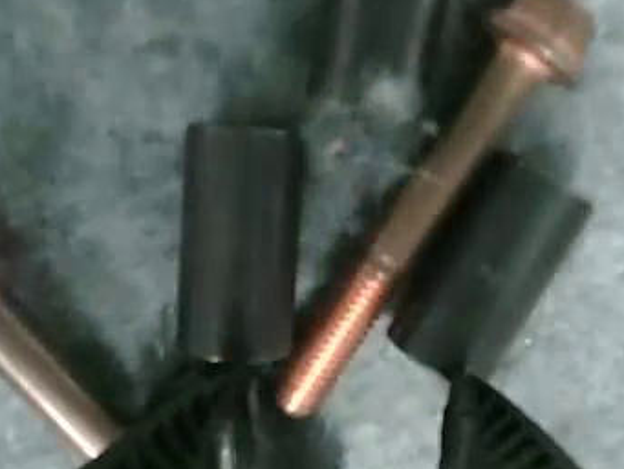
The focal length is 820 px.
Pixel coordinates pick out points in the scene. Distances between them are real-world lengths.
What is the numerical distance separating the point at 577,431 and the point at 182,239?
7.2 cm

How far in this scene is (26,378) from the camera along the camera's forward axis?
0.398ft

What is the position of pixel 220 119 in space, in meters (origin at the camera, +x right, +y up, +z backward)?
(-0.014, 0.017, -0.125)

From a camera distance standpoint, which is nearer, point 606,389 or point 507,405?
point 507,405

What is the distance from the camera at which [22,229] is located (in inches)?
4.98

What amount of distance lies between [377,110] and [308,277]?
3.1 cm

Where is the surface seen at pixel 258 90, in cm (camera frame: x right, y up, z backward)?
(-0.8, 2.2, -12.5)

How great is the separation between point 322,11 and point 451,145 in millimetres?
26

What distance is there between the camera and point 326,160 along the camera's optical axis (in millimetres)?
123

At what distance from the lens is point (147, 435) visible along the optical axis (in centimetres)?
10.3

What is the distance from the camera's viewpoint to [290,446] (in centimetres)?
13.2

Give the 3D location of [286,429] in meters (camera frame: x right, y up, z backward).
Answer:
(-0.004, -0.031, -0.133)

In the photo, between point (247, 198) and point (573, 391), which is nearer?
point (247, 198)

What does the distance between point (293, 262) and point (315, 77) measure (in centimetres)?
2.6

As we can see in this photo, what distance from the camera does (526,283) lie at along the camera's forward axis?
119 mm

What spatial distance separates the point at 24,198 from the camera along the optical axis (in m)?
0.126

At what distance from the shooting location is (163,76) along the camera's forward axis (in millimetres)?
124

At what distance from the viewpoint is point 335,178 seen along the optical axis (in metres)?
0.128

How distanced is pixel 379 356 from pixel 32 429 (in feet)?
0.186

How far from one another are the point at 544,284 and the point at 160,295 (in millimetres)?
59
